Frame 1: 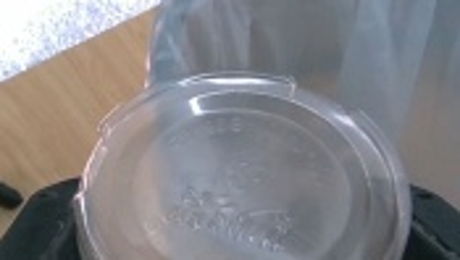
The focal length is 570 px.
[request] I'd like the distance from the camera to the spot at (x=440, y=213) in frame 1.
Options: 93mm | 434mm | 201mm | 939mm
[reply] 93mm
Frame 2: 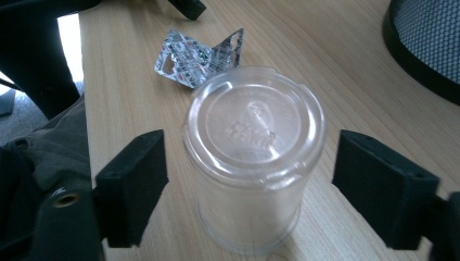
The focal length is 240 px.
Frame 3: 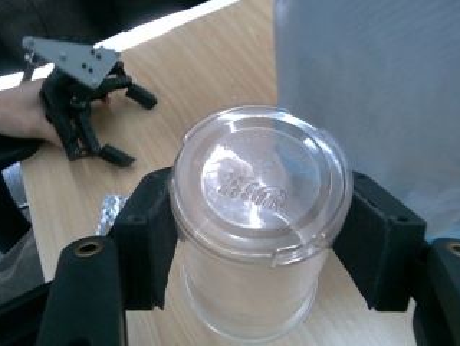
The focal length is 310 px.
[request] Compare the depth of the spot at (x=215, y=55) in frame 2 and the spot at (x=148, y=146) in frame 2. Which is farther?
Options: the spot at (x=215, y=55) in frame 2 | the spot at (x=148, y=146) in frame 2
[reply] the spot at (x=215, y=55) in frame 2
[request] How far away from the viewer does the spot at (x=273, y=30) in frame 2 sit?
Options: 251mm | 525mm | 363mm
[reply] 251mm
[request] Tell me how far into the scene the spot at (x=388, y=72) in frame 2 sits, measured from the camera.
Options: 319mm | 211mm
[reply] 211mm
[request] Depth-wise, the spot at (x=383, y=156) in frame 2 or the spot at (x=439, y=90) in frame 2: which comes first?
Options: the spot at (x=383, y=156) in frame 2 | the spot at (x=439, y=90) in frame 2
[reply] the spot at (x=383, y=156) in frame 2
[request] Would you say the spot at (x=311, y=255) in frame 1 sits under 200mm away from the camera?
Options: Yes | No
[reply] Yes
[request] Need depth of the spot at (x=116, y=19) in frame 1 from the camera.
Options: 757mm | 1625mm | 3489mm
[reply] 1625mm
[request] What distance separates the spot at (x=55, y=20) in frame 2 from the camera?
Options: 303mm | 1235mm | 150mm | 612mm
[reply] 303mm
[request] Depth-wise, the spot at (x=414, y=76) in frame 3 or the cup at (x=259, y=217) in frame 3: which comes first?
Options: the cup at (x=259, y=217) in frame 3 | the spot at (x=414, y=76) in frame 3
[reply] the cup at (x=259, y=217) in frame 3
